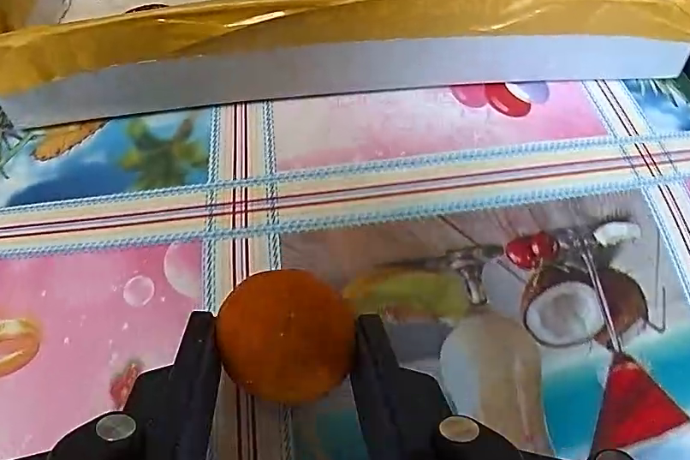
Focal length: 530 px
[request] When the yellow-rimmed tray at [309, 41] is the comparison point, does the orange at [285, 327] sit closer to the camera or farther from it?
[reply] closer
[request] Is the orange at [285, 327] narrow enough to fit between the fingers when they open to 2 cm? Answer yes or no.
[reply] No
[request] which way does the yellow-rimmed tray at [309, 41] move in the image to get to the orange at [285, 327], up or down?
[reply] down
